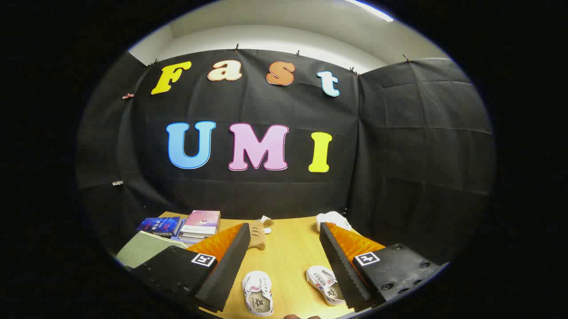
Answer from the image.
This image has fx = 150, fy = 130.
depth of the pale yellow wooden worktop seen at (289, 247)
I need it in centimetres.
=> 54 centimetres
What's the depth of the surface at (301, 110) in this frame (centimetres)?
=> 88 centimetres
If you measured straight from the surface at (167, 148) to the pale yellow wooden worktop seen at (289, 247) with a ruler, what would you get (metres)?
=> 0.91 metres
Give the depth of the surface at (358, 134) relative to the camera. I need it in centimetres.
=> 106 centimetres
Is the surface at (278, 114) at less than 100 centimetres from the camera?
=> Yes
